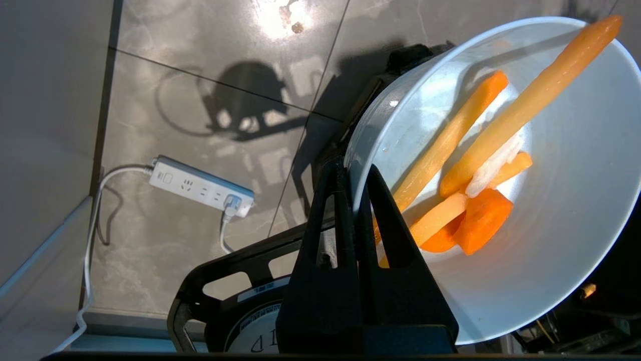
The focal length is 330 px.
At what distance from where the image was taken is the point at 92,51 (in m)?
0.453

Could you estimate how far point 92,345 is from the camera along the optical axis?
0.777 m

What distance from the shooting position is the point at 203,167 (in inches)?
27.06

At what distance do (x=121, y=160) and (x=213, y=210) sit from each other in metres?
0.203

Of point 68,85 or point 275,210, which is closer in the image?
point 68,85

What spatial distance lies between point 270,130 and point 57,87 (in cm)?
36.7

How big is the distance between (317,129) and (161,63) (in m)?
0.321

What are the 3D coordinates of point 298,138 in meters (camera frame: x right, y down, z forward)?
(-0.043, -0.096, 0.707)

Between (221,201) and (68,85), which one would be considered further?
(221,201)

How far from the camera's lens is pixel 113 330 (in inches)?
31.78

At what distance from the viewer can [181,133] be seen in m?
0.652

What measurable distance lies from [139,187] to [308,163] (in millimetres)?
354

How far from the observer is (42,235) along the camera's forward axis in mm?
433

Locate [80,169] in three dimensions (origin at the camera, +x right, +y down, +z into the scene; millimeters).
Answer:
(-371, -21, 510)

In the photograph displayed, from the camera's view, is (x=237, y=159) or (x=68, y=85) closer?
(x=68, y=85)

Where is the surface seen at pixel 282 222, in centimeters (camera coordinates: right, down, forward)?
(-8.6, 9.5, 78.3)

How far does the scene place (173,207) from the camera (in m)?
0.703

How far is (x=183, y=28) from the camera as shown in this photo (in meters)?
0.579

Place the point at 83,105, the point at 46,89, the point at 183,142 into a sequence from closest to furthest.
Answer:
the point at 46,89
the point at 83,105
the point at 183,142

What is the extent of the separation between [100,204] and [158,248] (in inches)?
5.94

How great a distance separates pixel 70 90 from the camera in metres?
0.418

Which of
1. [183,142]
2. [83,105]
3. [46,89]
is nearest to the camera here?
[46,89]

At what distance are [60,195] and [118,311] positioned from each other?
45.6 centimetres
